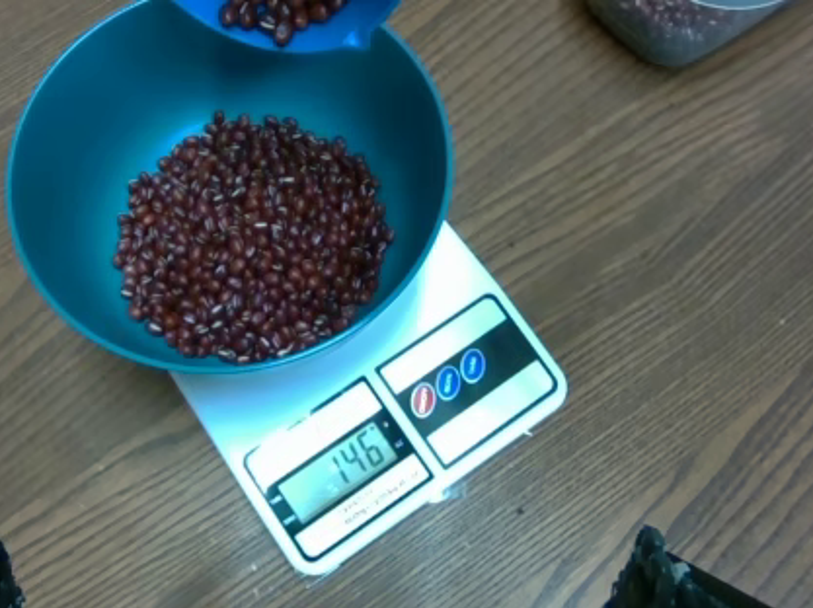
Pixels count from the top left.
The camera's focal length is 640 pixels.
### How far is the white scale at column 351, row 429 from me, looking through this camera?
0.291 meters.

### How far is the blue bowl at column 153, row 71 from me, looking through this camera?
0.282 meters.

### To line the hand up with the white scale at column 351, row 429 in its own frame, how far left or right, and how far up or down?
Right: 0.012 meters and down: 0.087 meters.

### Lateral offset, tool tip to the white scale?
Right: 0.012 meters.

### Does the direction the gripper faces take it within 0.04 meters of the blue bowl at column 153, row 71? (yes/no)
No.

